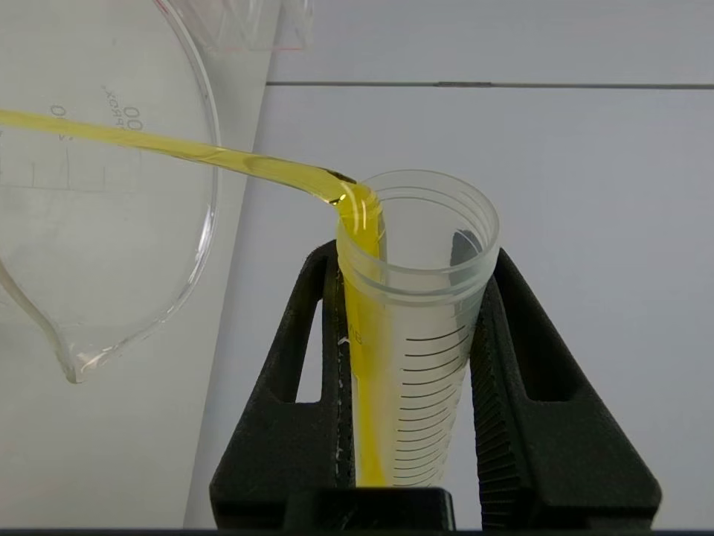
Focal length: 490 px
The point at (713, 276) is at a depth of 34.5 centimetres.
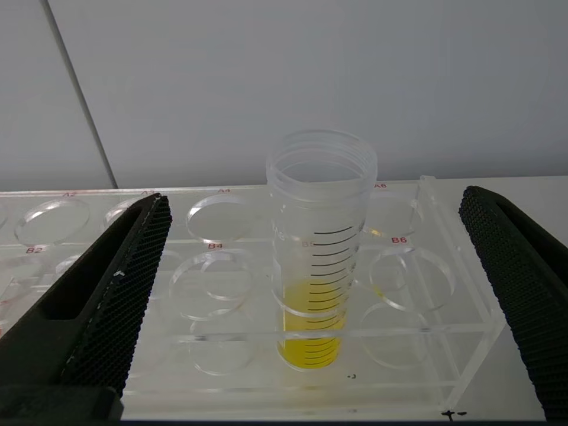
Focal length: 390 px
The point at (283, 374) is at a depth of 17.8 centimetres.
